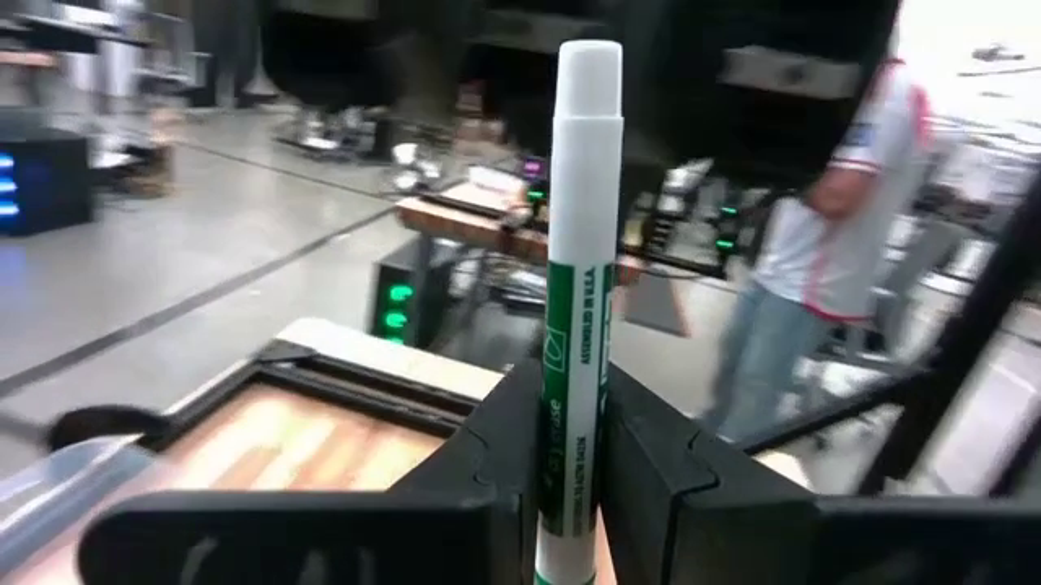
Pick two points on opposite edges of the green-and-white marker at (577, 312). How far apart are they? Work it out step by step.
Actual size ≈ 1.0 cm
Edges: (546, 311), (611, 314)
Size in pixels = sqrt((611 - 546)^2 + (314 - 311)^2) = 65 px
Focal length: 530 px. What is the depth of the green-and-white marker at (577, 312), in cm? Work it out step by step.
Depth = focal length * actual size / size in pixels = 530 * 1.0 / 65 = 8.2 cm
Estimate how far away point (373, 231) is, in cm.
479.2
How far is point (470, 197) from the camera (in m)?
2.319
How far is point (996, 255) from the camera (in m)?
0.483
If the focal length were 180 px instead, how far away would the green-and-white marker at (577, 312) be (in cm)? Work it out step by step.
Depth = focal length * actual size / size in pixels = 180 * 1.0 / 65 = 2.8 cm
